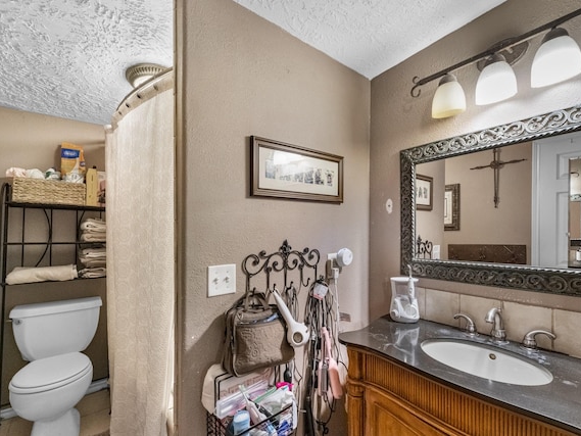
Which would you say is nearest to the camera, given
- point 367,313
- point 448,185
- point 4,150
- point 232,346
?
point 232,346

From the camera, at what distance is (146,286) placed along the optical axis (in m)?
1.28

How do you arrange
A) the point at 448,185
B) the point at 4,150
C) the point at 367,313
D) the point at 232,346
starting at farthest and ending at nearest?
the point at 4,150, the point at 367,313, the point at 448,185, the point at 232,346

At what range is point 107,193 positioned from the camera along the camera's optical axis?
1.74 meters

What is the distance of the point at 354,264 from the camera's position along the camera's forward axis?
5.35 ft

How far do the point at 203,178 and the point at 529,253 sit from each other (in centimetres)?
135

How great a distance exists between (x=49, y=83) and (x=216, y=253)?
1.76m

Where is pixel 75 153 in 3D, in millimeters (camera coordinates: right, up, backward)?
(-1747, 522, -2160)

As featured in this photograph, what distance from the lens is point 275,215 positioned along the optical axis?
1286 mm

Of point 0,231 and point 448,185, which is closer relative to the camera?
point 448,185

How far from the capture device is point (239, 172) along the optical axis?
1165 mm

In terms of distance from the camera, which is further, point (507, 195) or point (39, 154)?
point (39, 154)

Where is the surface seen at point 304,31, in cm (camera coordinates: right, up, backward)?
(7, 93, -132)

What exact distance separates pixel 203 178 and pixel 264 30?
78cm

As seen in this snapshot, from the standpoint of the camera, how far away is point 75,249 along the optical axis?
2275 millimetres

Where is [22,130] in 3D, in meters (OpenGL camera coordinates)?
(-2.13, 0.70, -2.12)

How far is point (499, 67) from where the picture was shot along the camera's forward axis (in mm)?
1083

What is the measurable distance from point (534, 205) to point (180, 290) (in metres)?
1.45

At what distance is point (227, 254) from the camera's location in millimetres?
1120

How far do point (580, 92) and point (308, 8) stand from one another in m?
1.10

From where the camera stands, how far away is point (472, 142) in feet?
4.12

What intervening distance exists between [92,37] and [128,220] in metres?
0.92

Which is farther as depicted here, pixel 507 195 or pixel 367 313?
pixel 367 313
